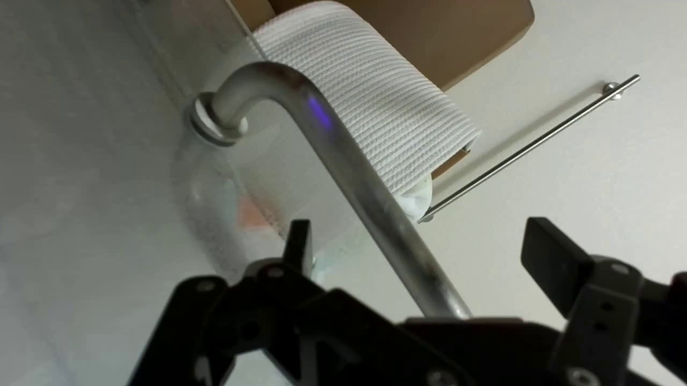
[INFO] line length pixel <536, 52> to pixel <637, 199> (centimeters): 45
[INFO] line length pixel <495, 173> to pixel <359, 117> (centimeters): 61
[INFO] which nearer pixel <308, 260> or pixel <612, 86>: pixel <308, 260>
[INFO] deeper object, pixel <359, 117> vs pixel <460, 371>: pixel <359, 117>
[INFO] pixel <637, 199> camera depth (centimeters): 99
[INFO] depth reading for pixel <536, 52> (centimeters): 103
